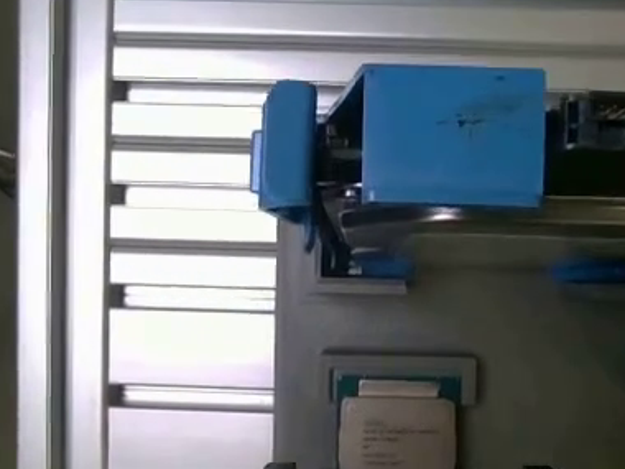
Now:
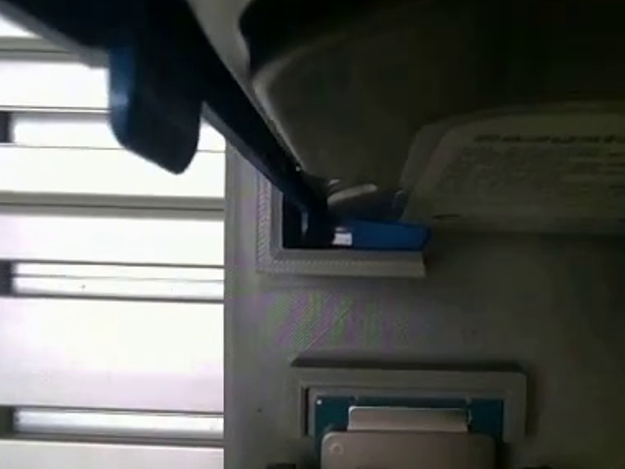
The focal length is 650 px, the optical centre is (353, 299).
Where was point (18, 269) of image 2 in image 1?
[129, 290]
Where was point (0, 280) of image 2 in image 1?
[117, 298]
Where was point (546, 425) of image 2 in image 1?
[492, 395]
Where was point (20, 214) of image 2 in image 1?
[135, 253]
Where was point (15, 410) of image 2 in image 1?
[124, 388]
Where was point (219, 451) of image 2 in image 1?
[270, 415]
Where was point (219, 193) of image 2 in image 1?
[273, 239]
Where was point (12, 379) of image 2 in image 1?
[127, 365]
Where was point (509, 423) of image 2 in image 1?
[464, 392]
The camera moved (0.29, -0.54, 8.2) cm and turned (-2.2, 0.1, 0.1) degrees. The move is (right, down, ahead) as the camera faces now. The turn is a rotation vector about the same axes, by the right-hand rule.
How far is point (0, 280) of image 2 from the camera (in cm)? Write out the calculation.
In image 1: (117, 298)
Lens distortion: small
Corrected for the turn = (117, 298) rotated by (2.2, -0.1, -0.1) degrees = (116, 273)
Shift in x = 116 − 0 = 116 px
Pixels from centre = 116 − 353 = -237 px
Depth = (focal length × move right − pixels from centre × move ahead) / shift = (650 × 0.29 − (-237) × 8.2) / 116 = (188.5 − (-1943.4)) / 116 = 2131.9 / 116 = 18.4 cm
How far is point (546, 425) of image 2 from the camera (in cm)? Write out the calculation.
In image 1: (492, 395)
Lens distortion: small
Corrected for the turn = (492, 395) rotated by (2.2, -0.1, -0.1) degrees = (490, 369)
Shift in x = 490 − 546 = -56 px
Pixels from centre = 490 − 353 = 137 px
Depth = (focal length × move right − pixels from centre × move ahead) / shift = (650 × 0.29 − 137 × 8.2) / (-56) = (188.5 − 1123.4) / (-56) = -934.9 / (-56) = 16.7 cm
